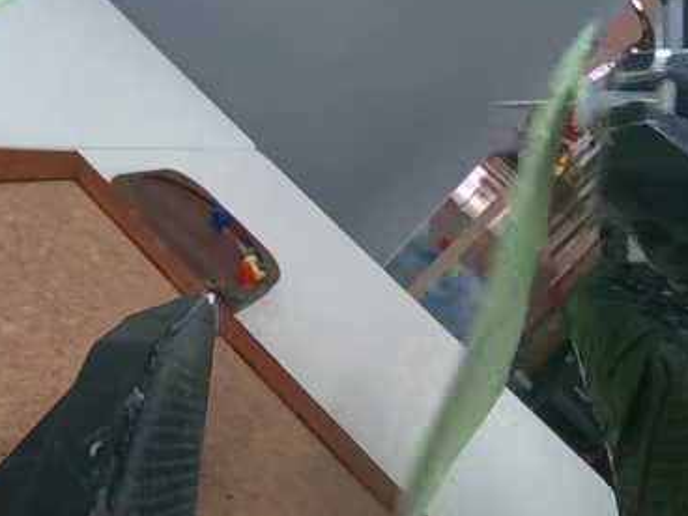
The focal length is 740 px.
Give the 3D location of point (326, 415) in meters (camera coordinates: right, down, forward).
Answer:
(-0.007, 0.066, 0.305)

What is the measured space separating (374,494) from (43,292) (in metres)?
0.14

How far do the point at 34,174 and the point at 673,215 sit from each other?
26.1cm

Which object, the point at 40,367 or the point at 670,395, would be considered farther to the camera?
the point at 40,367

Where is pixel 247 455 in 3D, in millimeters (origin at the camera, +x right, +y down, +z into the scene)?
(-33, 68, 251)

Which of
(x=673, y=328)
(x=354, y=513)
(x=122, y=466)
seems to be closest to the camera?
(x=122, y=466)

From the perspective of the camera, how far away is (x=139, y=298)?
0.912 feet

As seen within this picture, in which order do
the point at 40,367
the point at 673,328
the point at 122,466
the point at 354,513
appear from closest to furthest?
the point at 122,466
the point at 673,328
the point at 40,367
the point at 354,513

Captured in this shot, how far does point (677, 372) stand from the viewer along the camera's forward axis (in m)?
0.08

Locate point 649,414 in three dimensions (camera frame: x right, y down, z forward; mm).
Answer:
(34, 18, 82)

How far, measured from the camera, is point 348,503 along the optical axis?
0.27 meters

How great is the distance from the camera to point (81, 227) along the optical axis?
0.945 feet

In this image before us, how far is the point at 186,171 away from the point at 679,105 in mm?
370

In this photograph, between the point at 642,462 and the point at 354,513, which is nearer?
the point at 642,462

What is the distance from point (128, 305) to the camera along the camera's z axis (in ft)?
0.89

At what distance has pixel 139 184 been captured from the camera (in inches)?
13.79

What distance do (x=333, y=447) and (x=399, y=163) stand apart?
22.17 inches

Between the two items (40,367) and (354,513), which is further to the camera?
(354,513)

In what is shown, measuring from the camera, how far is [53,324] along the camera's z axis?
232 mm

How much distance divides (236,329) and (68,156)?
0.11 meters

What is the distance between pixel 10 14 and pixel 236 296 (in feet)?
0.82

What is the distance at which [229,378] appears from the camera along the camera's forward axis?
28.2 centimetres

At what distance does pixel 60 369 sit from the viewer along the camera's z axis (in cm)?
21.8
